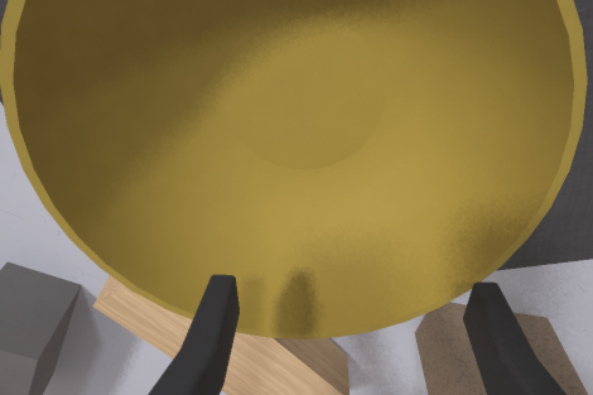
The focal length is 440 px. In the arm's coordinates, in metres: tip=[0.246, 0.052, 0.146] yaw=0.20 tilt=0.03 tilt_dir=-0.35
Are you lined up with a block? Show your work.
Block: at (28, 341)
Going straight down, the gripper lands at: (342, 181)
Offset right in the image: about -0.136 m
Offset up in the image: about -0.067 m
Image right, in the arm's axes = (cos(yaw), sin(yaw)) = (cos(0.20), sin(0.20)) = (0.980, 0.199)
Image up, in the arm's axes = (-sin(yaw), cos(yaw)) = (-0.199, 0.980)
Move = offset right * image right + offset up * image up = -0.136 * (0.980, 0.199) + (-0.067) * (-0.199, 0.980) = (-0.120, -0.093) m
Goal = tip + move = (0.246, 0.052) + (-0.120, -0.093) = (0.126, -0.041) m
Distance to move = sqrt((-0.120)^2 + (-0.093)^2) = 0.152 m
Lined up (within 0.02 m)? 0.152 >= 0.02, so no
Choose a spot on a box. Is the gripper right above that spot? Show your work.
Box: at (463, 383)
Going straight down, the gripper lands at: (342, 181)
Offset right in the image: about 0.055 m
Offset up in the image: about -0.080 m
Image right, in the arm's axes = (cos(yaw), sin(yaw)) = (cos(0.20), sin(0.20)) = (0.980, 0.199)
Image up, in the arm's axes = (-sin(yaw), cos(yaw)) = (-0.199, 0.980)
Move = offset right * image right + offset up * image up = 0.055 * (0.980, 0.199) + (-0.080) * (-0.199, 0.980) = (0.070, -0.067) m
Goal = tip + move = (0.246, 0.052) + (0.070, -0.067) = (0.316, -0.015) m
Distance to move = sqrt(0.070^2 + (-0.067)^2) = 0.097 m
Lined up (within 0.02 m)? 0.097 >= 0.02, so no
